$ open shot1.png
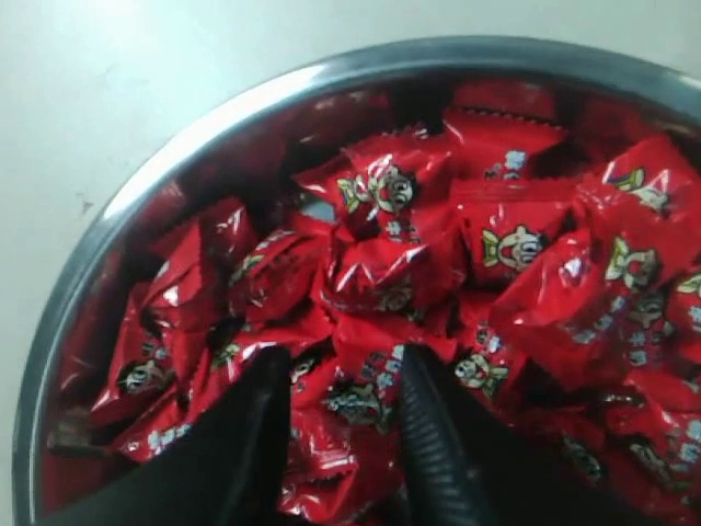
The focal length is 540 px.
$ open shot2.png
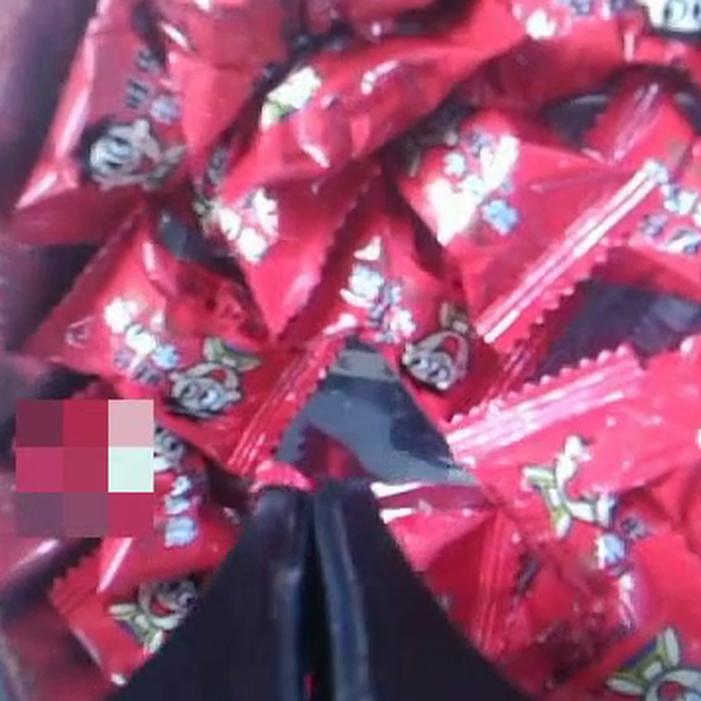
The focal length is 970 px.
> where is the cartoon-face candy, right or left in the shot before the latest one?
right
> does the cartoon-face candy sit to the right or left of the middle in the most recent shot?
left
